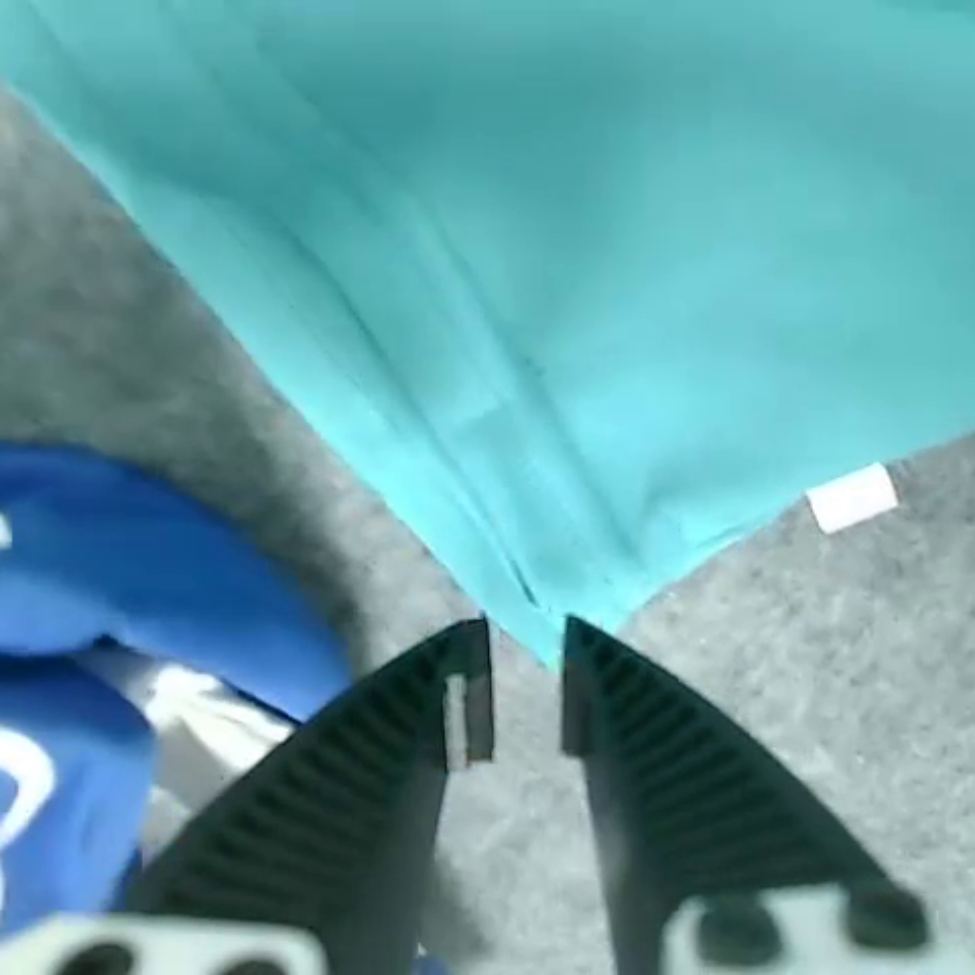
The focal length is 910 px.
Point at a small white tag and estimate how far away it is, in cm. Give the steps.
Pixel: (852, 498)
Endpoints: (815, 514), (892, 483)
Size in pixels = sqrt((892 - 815)**2 + (514 - 483)**2) = 83 px
Actual size ~ 1.6 cm
Depth = focal length * actual size / size in pixels = 910 * 1.6 / 83 = 17.5 cm
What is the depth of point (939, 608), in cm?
18.9
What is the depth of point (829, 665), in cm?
19.2
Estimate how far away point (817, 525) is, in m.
0.178
